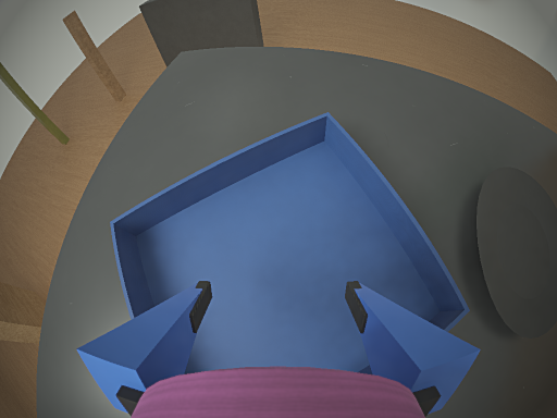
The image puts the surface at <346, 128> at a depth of 0.245 metres.
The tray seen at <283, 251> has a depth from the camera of 0.194 metres.
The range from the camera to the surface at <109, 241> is 0.216 metres.
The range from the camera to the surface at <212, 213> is 0.214 metres.
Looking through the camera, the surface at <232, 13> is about 1.162 metres away.
